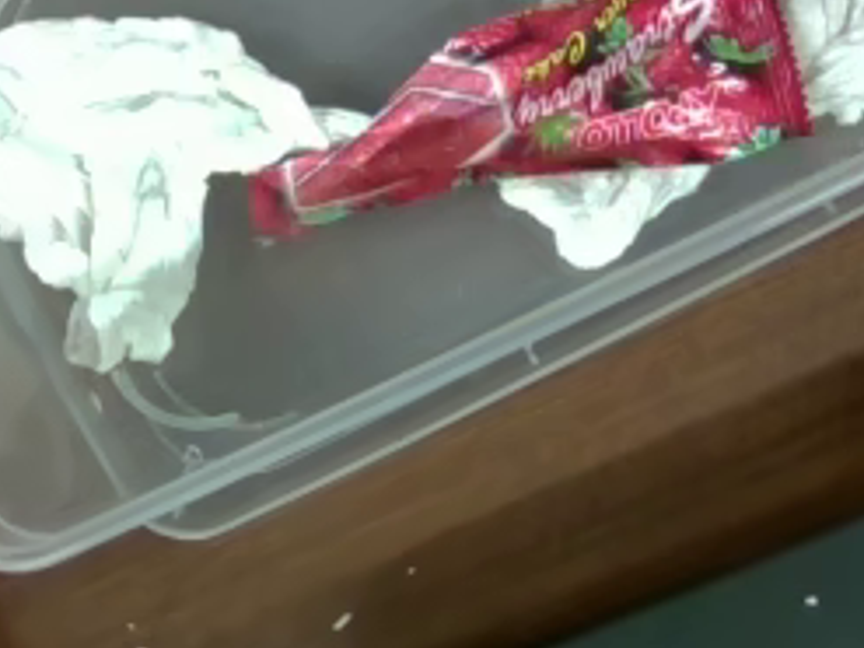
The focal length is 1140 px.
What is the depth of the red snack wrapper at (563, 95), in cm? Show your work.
Physical size ≈ 13.2 cm
Opposite edges: (253, 199), (780, 23)
Apparent size = √((780 − 253)² + (199 − 23)²) = 556 px
Distance = focal length × physical size / apparent size = 1140 × 13.2 / 556 = 27.1 cm
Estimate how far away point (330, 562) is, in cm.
31.1
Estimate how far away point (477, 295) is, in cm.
30.5
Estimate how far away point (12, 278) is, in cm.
31.1
